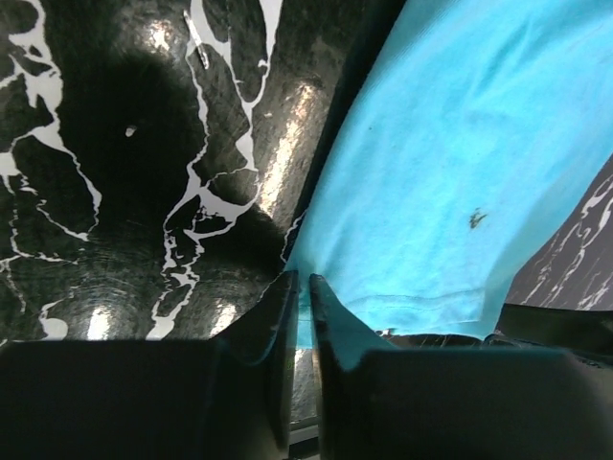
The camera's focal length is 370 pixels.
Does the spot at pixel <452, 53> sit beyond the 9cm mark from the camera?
yes
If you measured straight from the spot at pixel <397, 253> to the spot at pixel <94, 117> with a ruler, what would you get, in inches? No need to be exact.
5in
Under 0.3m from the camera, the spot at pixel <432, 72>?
yes
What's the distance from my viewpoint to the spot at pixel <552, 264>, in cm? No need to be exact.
30cm
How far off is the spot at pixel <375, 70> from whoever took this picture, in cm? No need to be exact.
12cm
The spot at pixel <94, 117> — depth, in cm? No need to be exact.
9cm
